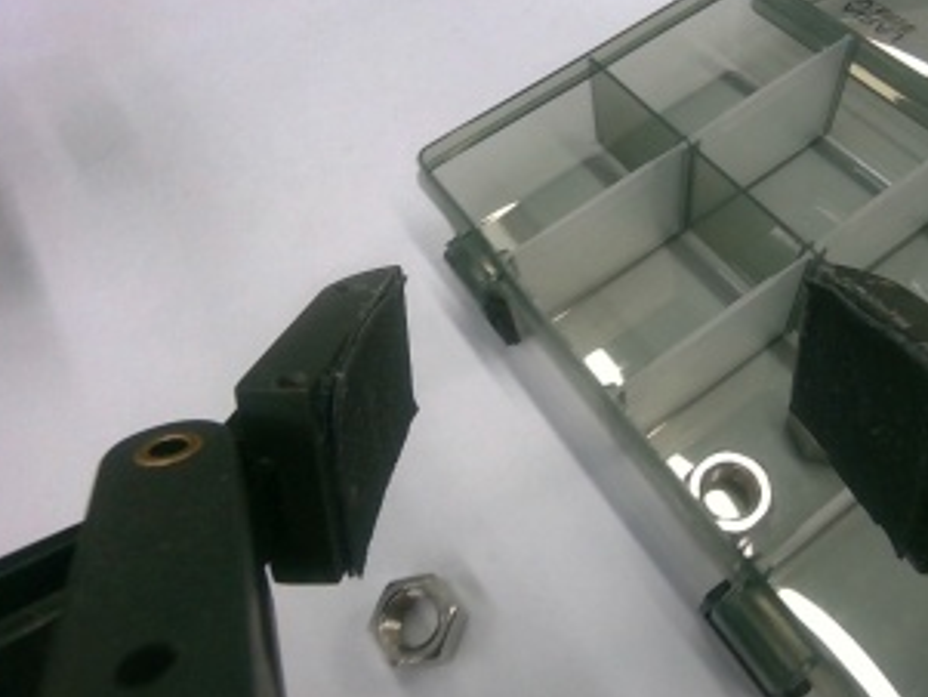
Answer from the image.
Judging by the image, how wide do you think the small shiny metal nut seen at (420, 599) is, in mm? 23 mm
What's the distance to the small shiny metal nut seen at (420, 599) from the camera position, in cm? 17.7 cm
